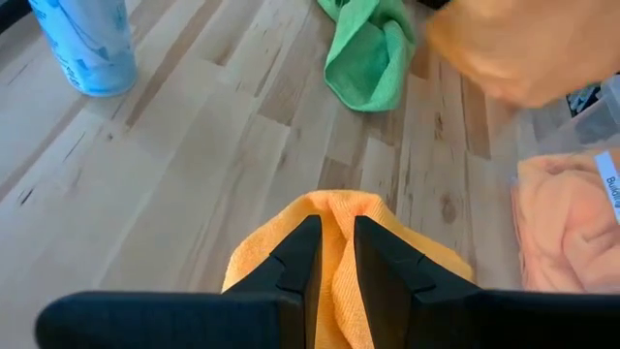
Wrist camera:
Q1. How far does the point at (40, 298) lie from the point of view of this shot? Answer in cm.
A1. 20.6 cm

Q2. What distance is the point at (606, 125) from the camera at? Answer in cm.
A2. 28.3 cm

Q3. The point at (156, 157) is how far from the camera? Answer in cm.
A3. 27.4 cm

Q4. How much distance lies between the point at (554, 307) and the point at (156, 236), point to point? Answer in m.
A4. 0.260 m

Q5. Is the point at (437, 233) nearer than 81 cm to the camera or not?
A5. Yes

